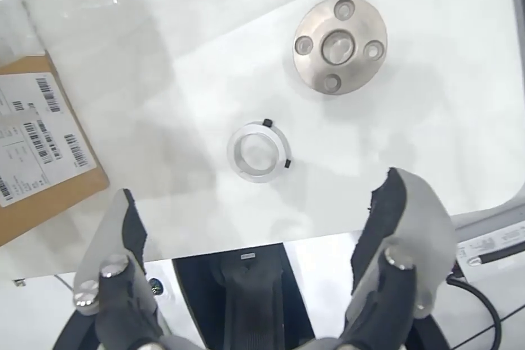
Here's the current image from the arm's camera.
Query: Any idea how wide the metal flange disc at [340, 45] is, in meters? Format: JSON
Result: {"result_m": 0.057}
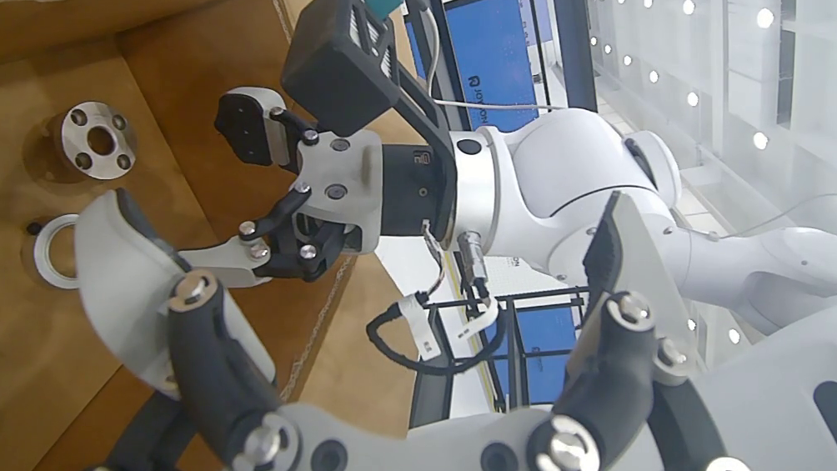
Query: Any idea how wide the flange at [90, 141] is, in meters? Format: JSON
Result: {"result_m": 0.047}
